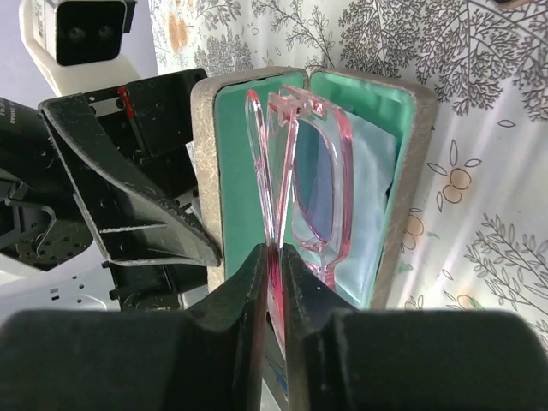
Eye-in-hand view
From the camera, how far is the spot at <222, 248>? Approximately 17.7 cm.
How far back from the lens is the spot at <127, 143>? It's roughly 23.1 cm from the lens.
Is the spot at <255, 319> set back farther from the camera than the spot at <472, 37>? No
